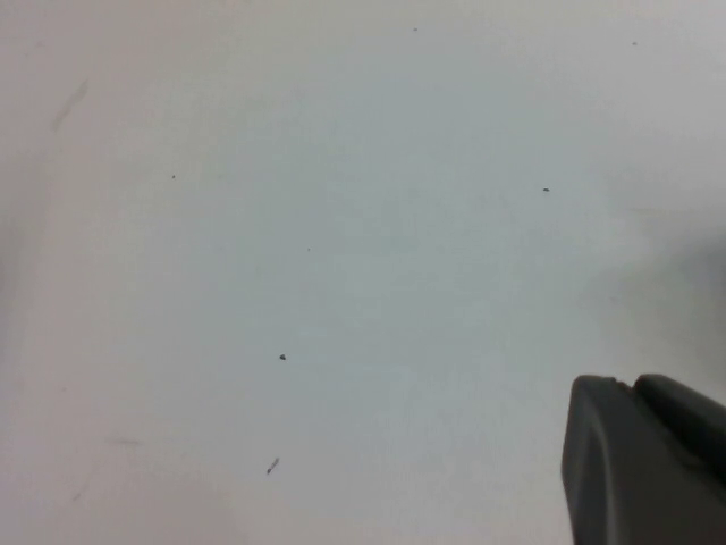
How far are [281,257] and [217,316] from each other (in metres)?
0.047

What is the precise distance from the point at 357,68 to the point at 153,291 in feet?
0.699

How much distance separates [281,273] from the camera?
0.354 meters

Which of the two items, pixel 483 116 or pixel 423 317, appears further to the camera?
pixel 483 116

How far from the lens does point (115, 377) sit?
323 millimetres

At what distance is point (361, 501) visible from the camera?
26.4cm

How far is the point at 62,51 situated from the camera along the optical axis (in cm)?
51.7

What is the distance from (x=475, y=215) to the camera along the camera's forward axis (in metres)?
0.362

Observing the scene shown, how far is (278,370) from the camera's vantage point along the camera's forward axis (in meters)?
0.312

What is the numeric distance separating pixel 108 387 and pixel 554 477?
0.655 feet

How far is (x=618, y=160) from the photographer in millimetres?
373

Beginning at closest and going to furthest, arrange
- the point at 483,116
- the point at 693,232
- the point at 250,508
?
the point at 250,508
the point at 693,232
the point at 483,116

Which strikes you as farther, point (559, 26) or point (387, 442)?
point (559, 26)

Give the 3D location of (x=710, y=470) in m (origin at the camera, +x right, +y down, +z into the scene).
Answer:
(0.043, 0.024, 0.087)

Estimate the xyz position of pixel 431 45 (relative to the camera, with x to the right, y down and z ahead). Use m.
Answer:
(0.045, -0.160, 0.475)

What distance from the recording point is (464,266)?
0.338 m

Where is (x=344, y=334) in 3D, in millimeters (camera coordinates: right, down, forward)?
(-10, 26, 320)

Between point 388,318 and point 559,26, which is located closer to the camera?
point 388,318

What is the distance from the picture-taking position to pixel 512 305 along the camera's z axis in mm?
316

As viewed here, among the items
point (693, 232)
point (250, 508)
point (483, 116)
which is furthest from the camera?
point (483, 116)

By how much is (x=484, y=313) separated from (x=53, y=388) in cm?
20.3

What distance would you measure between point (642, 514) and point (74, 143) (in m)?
0.447
